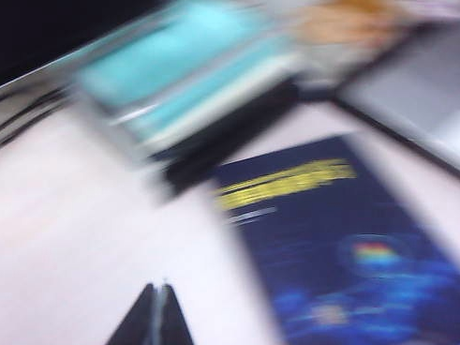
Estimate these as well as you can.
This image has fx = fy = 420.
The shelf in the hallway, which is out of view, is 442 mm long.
Input: Which way is the book at (361,260) from the fingertips, left or right, and how far? Answer in centimeters. No need to be exact. Positive means right.
Output: 17
Input: Given the gripper's current pointing direction, how far ahead of the fingertips is the book at (361,260)? Answer in centimeters. No need to be exact.
Output: 25
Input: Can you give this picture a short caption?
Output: Blurry view of a cluttered pale tabletop
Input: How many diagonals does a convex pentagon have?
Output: A convex pentagon has five diagonals.
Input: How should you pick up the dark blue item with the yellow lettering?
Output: Grip it gently by an edge so that you don't bend or crease the cover.
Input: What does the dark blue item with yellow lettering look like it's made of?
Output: It looks like it's made of paper or card with a printed cover.
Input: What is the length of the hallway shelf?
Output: The hallway shelf is 442 mm long.
